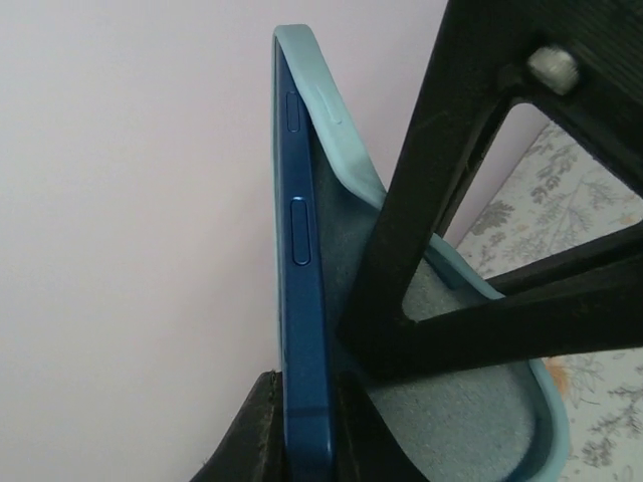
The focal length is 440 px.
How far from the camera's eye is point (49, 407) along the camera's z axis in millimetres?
310

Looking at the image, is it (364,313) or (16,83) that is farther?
(16,83)

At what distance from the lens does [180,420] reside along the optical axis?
14.55 inches

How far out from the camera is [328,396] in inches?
2.98

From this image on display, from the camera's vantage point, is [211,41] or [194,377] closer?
[211,41]

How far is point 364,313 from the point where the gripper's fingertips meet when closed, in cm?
2.4

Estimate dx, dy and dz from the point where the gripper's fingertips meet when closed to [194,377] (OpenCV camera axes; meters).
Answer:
(-0.107, 0.084, 0.276)

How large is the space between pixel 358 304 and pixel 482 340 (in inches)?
0.94

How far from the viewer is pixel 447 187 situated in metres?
0.072

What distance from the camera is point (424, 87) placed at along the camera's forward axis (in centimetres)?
6.5

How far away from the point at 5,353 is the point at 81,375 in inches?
2.12

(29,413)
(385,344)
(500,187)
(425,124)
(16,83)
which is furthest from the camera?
(500,187)

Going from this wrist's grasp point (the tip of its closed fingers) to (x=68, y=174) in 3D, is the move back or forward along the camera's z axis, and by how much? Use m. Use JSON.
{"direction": "forward", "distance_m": 0.203}

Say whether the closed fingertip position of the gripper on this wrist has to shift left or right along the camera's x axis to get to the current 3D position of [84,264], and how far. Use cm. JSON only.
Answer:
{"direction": "left", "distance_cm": 17.2}

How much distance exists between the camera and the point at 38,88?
0.281 m

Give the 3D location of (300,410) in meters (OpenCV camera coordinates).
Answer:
(-0.004, 0.028, 0.073)

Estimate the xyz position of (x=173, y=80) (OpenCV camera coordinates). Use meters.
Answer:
(-0.115, -0.124, 0.330)

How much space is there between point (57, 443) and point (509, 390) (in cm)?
34.8

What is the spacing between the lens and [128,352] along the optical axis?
337 mm

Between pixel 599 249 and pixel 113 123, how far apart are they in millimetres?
317

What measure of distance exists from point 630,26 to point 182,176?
0.330 metres

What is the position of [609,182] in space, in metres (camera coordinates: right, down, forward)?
(0.301, -0.062, 0.468)

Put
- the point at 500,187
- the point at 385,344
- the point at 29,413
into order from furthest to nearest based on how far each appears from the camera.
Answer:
the point at 500,187
the point at 29,413
the point at 385,344

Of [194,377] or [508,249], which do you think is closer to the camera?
[194,377]

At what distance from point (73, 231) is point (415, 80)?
0.366 m

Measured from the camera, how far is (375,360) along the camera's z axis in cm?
9.0

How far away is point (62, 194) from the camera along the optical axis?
29.7 cm
